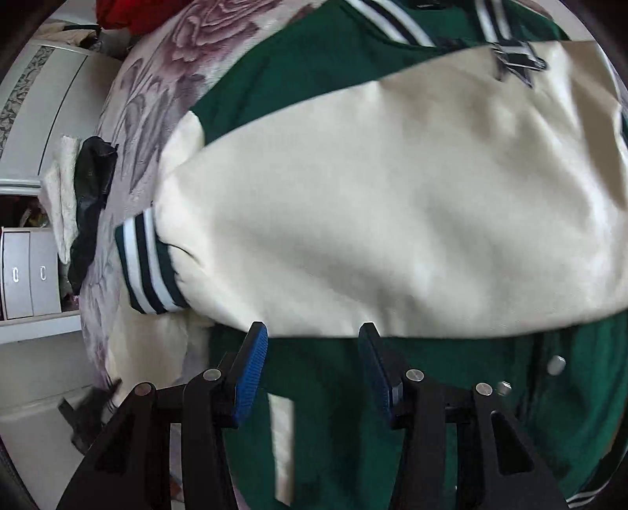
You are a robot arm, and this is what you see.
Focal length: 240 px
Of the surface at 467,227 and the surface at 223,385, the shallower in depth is the surface at 223,385.
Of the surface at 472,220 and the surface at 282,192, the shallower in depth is the surface at 472,220.
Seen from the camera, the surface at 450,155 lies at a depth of 12.3 cm.
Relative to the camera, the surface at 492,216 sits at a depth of 11.3 cm.
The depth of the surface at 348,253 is 14.5 cm.
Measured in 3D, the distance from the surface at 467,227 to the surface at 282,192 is 11.9 cm.
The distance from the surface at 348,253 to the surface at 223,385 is 10.2 cm.
